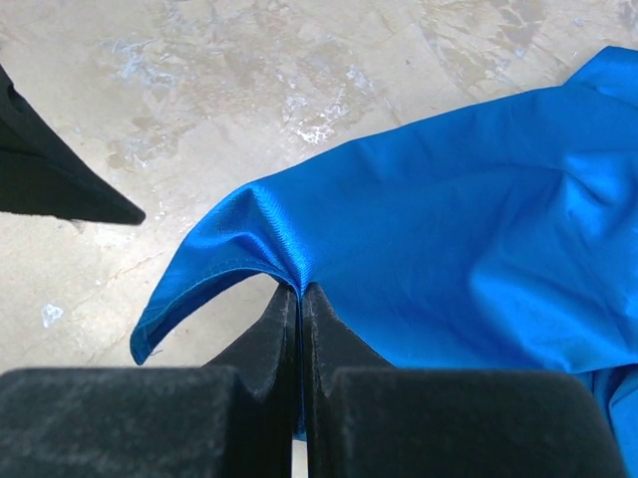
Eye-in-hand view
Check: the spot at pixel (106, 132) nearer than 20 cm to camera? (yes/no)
No

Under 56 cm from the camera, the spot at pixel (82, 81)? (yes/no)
Yes

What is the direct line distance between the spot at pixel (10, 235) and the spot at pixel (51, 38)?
About 17.3 cm

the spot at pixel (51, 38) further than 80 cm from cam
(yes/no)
No

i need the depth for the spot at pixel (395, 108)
About 33.8 cm

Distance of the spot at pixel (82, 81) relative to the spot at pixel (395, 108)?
About 25.7 cm

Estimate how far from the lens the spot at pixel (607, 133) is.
About 29.7 cm

